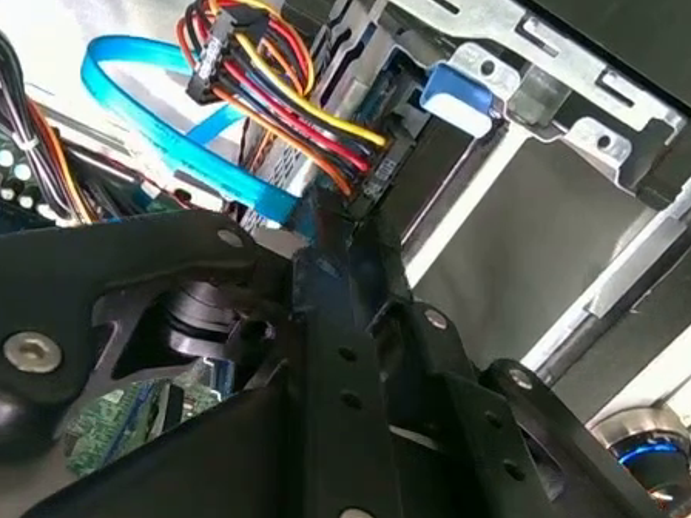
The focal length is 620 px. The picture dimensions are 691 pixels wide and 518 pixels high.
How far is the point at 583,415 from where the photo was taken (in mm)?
177

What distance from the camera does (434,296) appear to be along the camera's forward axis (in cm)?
28.2

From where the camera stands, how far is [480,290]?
0.820 ft

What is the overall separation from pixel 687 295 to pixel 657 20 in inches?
2.75

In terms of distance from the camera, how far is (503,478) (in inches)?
3.25

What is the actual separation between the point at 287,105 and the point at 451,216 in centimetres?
5.2

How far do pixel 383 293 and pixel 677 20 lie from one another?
3.10 inches

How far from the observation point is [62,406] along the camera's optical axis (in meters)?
0.07

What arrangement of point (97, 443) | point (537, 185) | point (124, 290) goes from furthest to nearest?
point (97, 443)
point (537, 185)
point (124, 290)

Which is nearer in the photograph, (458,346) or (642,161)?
(458,346)

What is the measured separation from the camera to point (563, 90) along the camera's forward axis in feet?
0.50

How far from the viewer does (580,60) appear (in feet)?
0.43

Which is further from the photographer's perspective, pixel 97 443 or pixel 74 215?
pixel 97 443

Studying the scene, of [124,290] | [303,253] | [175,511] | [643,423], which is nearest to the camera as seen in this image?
[175,511]

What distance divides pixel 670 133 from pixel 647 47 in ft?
0.09

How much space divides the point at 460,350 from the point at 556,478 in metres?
0.03

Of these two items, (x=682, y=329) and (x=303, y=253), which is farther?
(x=682, y=329)

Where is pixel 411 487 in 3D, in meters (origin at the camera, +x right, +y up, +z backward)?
(0.009, -0.031, -0.082)

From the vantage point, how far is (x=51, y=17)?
26.8cm

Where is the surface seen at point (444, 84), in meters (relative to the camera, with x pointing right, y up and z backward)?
(0.022, 0.039, -0.140)

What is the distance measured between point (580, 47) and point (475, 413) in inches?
3.17

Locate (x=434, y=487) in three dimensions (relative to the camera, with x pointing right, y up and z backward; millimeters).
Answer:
(12, -32, -85)

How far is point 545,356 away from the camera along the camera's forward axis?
17.3 cm
